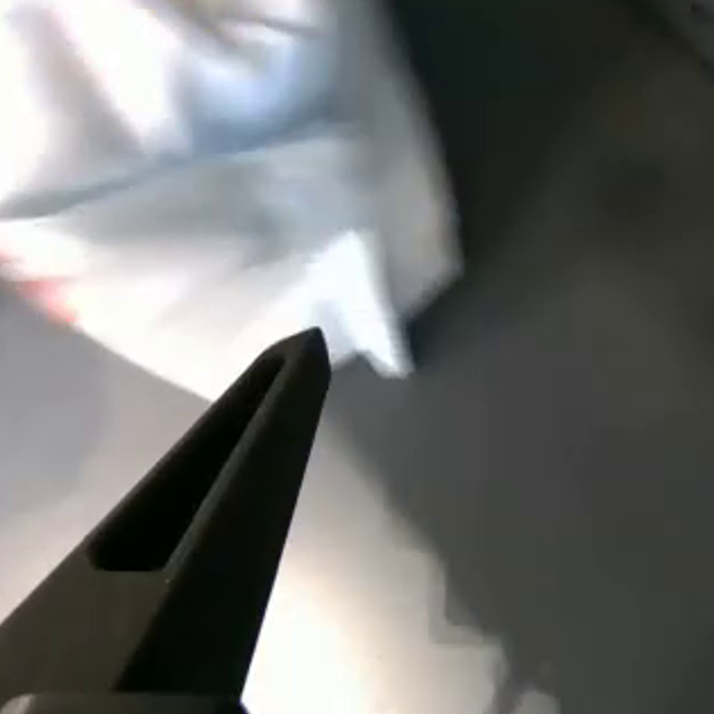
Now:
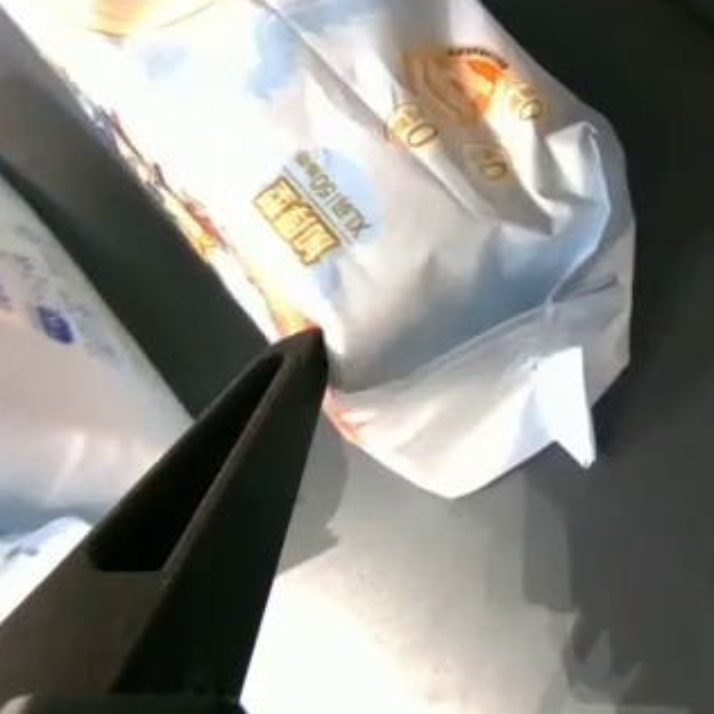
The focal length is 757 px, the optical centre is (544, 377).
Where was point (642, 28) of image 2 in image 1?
out of view
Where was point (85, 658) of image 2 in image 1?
on the gripper
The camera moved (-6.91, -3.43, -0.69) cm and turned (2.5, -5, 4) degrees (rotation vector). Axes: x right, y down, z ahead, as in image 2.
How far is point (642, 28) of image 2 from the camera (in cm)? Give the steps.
In image 1: out of view, so can't triangulate
Depth ~ 26.0 cm
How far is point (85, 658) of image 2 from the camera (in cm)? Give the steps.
In image 1: it moves with the camera, so can't triangulate
Depth ~ 7.1 cm
